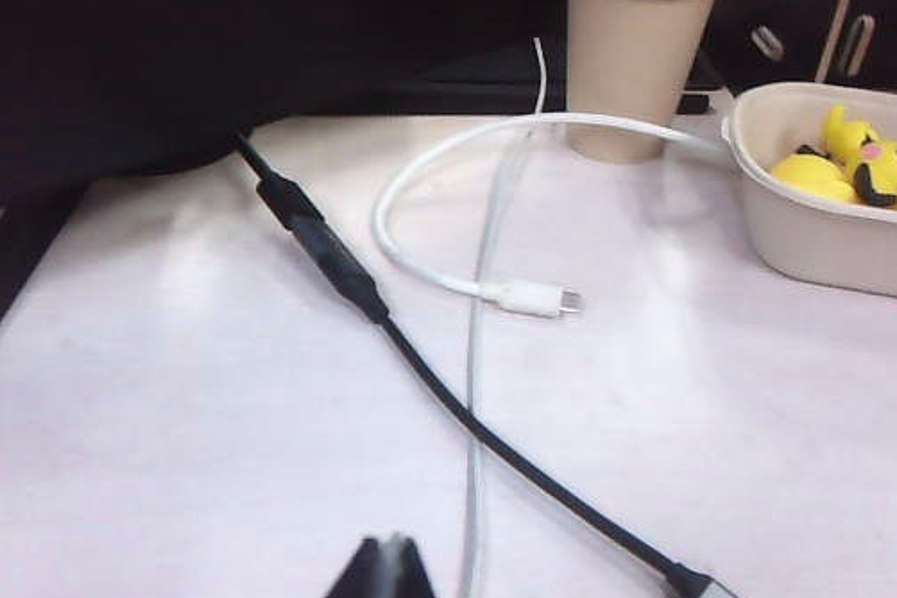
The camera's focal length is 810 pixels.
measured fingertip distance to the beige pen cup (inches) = 12
